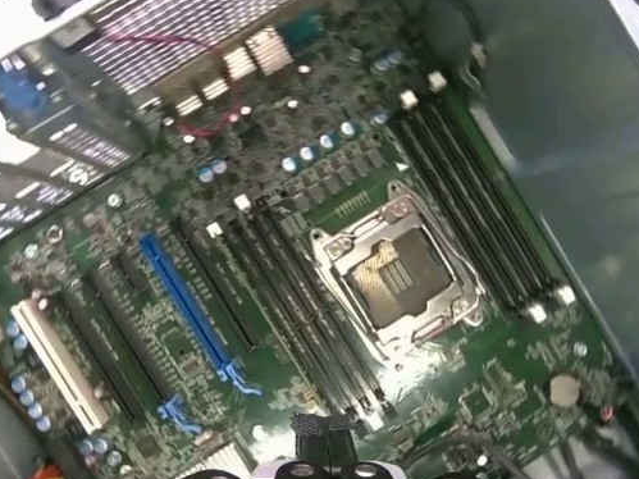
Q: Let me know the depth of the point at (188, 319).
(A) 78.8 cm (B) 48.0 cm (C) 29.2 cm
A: C
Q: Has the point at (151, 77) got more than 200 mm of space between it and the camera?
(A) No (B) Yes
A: B
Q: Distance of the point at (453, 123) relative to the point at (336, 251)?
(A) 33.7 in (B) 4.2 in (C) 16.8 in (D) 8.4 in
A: B
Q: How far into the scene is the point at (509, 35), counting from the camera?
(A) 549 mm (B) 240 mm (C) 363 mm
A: B
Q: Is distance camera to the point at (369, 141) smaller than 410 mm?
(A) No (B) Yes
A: B
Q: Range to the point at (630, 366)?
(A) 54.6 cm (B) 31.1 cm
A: B
